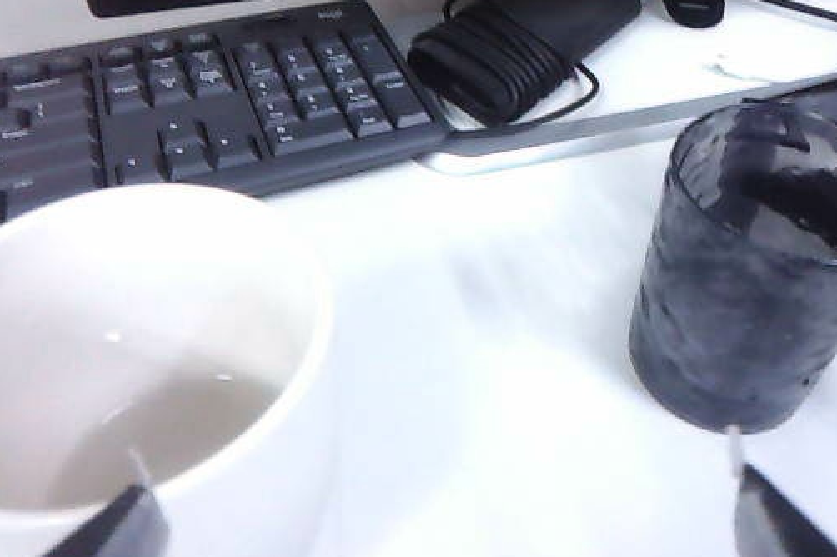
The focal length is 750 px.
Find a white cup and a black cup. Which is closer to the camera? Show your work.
White cup: pixel (152, 321), depth ≈ 20.3 cm
Black cup: pixel (786, 212), depth ≈ 24.6 cm
Depths: 20.3 < 24.6
Closer: white cup
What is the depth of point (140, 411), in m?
0.217
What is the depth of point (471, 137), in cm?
38.0
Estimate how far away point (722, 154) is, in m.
0.250
